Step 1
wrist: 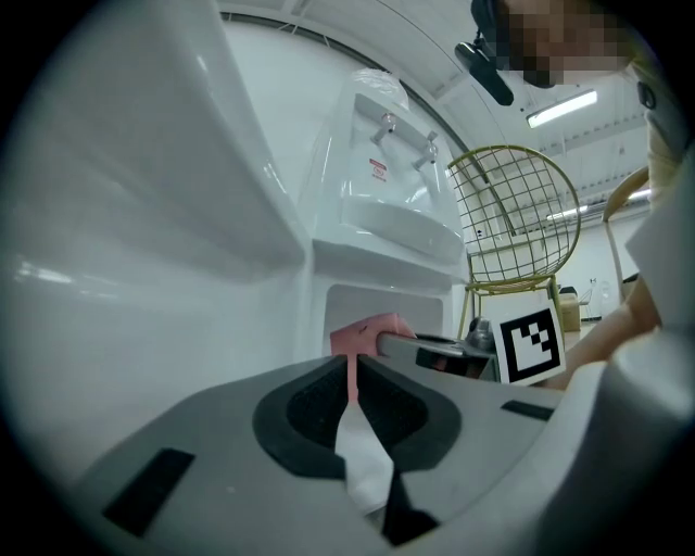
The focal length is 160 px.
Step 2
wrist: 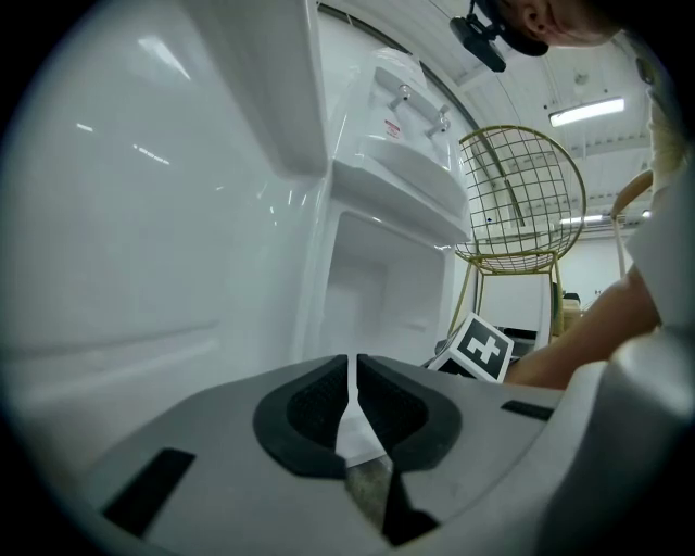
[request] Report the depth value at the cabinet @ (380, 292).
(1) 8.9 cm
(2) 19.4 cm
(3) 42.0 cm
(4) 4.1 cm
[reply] 3
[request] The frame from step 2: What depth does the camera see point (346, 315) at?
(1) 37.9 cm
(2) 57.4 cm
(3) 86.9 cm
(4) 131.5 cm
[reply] 1
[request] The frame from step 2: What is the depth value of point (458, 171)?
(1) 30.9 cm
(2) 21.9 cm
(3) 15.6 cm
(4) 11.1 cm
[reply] 1
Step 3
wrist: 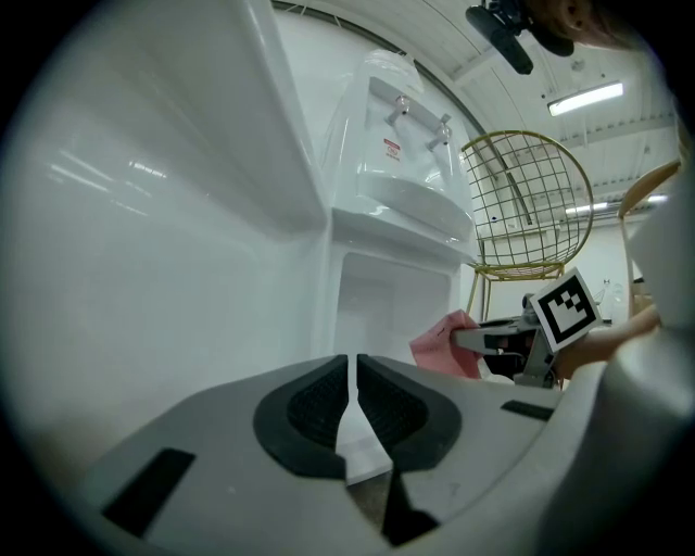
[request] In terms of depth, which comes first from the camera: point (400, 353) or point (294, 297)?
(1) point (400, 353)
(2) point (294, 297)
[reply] 2
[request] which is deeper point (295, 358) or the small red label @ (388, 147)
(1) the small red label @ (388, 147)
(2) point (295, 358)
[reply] 1
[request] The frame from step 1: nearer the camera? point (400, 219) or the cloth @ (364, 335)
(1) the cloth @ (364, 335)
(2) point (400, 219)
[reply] 2
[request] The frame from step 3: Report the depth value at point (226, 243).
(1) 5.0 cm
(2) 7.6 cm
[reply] 2
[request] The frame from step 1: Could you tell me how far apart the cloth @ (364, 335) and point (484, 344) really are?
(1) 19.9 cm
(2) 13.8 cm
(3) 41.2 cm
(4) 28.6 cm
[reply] 2
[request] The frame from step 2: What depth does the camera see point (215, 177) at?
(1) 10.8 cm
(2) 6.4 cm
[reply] 2
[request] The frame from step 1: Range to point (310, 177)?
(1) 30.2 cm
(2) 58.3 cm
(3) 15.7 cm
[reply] 3
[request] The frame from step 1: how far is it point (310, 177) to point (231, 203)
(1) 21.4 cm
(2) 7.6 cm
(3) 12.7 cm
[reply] 3
